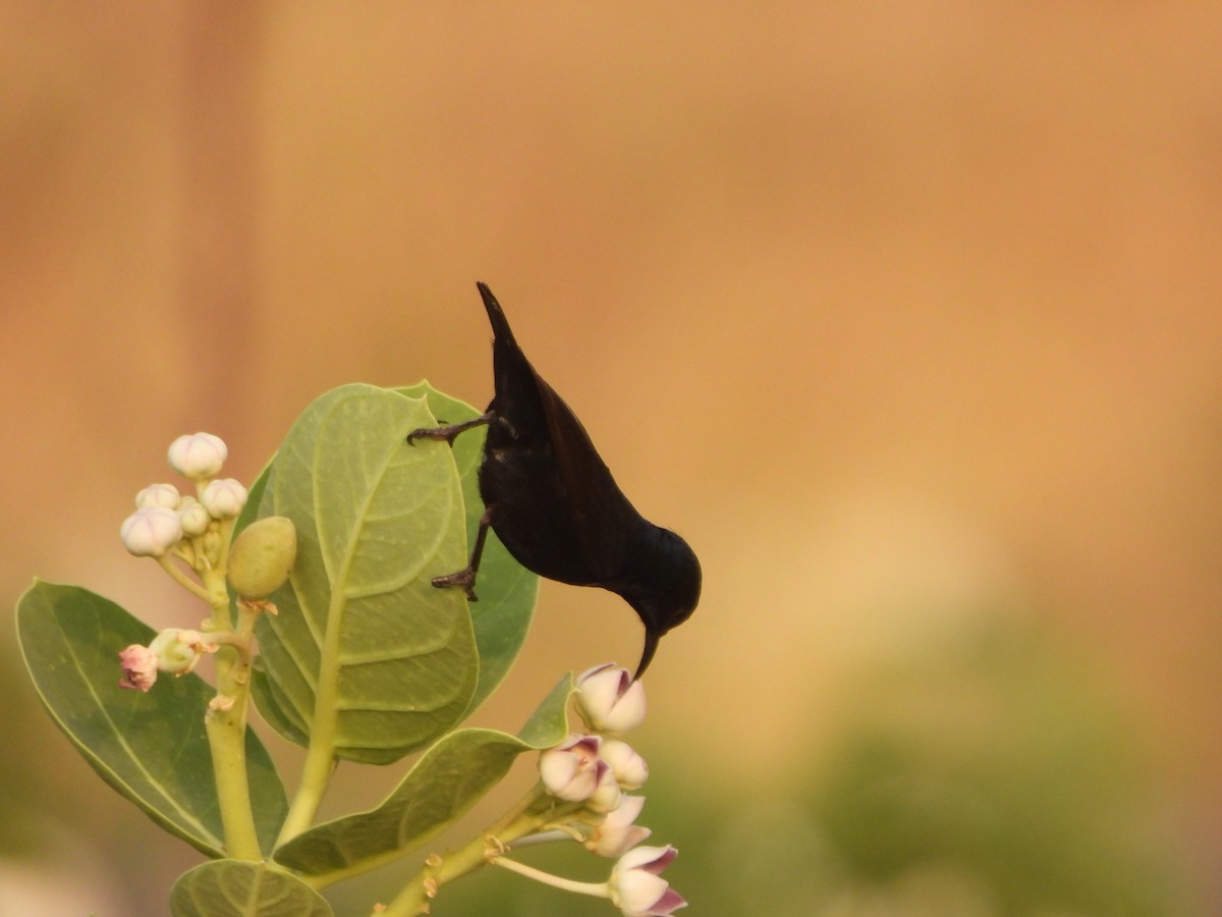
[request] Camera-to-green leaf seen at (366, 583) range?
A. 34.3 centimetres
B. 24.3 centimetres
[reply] A.
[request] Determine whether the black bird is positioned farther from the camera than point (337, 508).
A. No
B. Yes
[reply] B.
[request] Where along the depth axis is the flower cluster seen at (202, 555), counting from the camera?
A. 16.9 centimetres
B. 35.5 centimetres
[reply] B.
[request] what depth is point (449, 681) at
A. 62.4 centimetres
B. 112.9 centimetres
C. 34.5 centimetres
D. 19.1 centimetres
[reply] C.
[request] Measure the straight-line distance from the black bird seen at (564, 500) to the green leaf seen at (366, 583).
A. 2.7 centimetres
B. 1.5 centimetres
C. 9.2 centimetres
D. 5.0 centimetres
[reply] C.
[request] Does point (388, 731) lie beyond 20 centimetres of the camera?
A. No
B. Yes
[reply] B.
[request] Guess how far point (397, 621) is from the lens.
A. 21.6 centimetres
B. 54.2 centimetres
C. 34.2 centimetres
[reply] C.
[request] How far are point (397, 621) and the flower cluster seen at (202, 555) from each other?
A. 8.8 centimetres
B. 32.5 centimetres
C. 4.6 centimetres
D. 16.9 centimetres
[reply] C.
